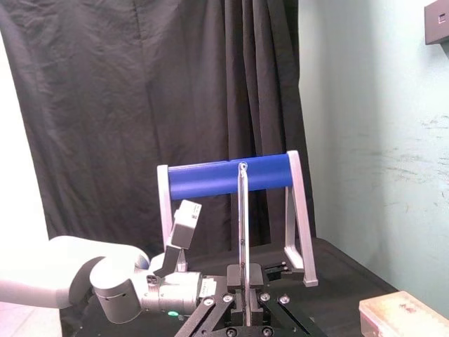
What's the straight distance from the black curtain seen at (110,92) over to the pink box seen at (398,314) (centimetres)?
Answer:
130.5 cm
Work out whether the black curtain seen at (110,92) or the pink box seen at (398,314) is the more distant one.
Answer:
The black curtain
